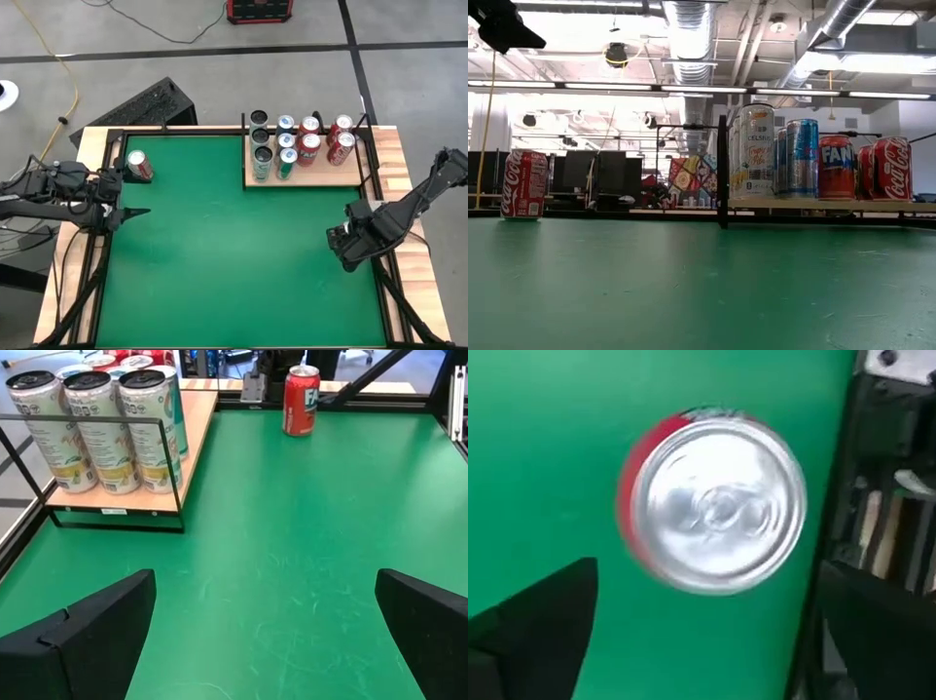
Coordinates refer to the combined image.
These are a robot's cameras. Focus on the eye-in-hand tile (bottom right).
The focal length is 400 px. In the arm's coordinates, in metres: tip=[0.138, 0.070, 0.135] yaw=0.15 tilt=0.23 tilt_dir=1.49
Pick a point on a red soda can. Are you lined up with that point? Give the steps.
Red soda can: pixel (714, 506)
Going straight down, the gripper lands at: (706, 561)
Gap right in the image ≈ 0.003 m
Gap up in the image ≈ 0.017 m
Image right, in the arm's axes = (cos(yaw), sin(yaw)) = (cos(0.15), sin(0.15)) = (0.989, 0.149)
Image up, in the arm's axes = (-sin(yaw), cos(yaw)) = (-0.149, 0.989)
Move = gap right * image right + gap up * image up = 0.003 * (0.989, 0.149) + 0.017 * (-0.149, 0.989) = (0.000, 0.017) m
Goal = tip + move = (0.138, 0.070) + (0.000, 0.017) = (0.138, 0.087) m
Distance to move = sqrt(0.000^2 + 0.017^2) = 0.017 m
Lined up (within 0.02 m)? 0.017 < 0.02, so yes
